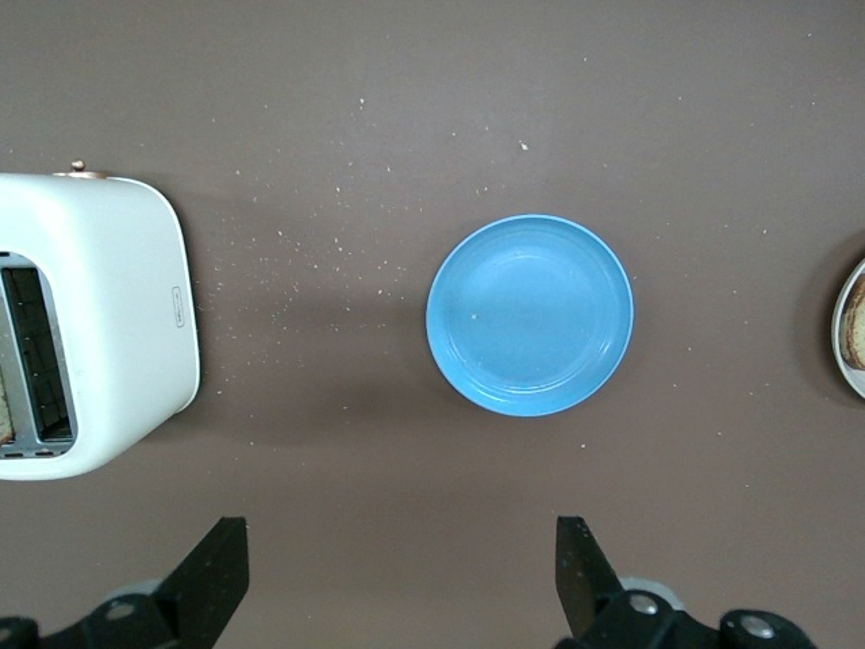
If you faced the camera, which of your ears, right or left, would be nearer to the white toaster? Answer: Right.
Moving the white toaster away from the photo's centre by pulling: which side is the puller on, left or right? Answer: Left.
